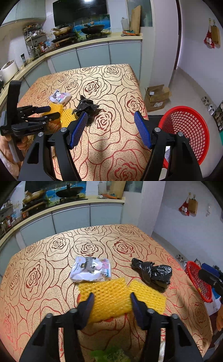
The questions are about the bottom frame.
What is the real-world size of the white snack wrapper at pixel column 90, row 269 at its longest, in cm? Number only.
7.0
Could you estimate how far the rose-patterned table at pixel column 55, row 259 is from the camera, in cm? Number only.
18.7
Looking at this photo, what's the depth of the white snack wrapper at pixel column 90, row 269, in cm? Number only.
13.4
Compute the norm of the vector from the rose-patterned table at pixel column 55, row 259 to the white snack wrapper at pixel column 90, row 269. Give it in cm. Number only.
12.7
